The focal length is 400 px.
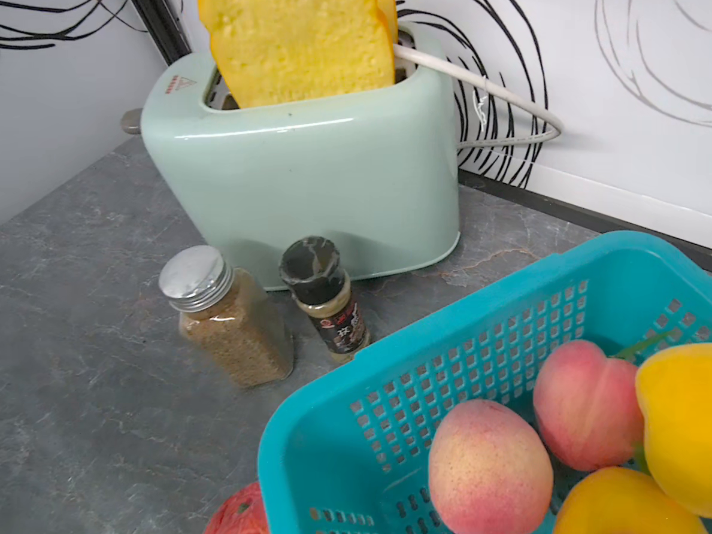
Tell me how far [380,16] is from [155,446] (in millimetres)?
335

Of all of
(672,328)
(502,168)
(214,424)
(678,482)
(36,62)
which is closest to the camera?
(678,482)

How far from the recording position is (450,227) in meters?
0.354

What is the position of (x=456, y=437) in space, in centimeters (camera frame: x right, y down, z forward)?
(5.8, 9.1, 21.6)

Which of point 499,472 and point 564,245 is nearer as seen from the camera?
point 499,472

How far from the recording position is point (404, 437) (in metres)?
0.255

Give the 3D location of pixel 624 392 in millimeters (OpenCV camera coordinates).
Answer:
(155, 67, 203)

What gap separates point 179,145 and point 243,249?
0.281 ft

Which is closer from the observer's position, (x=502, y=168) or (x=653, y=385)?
(x=653, y=385)

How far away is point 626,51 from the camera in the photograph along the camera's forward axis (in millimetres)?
324

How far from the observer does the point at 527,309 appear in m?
0.233

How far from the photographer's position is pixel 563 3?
339 mm

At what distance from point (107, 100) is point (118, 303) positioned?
36.7 cm

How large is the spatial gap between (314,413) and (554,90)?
0.363m

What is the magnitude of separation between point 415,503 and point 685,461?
6.73 inches

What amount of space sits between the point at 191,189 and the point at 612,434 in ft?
1.060

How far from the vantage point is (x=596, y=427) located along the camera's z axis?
205mm

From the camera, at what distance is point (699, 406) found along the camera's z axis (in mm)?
146

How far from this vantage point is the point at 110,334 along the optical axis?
430mm

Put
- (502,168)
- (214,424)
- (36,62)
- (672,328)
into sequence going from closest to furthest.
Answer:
(672,328), (214,424), (502,168), (36,62)

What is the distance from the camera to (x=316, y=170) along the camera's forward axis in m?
0.300

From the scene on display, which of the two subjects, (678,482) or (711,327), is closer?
(678,482)

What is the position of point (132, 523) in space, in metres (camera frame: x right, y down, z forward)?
(-0.156, 0.173, 0.309)
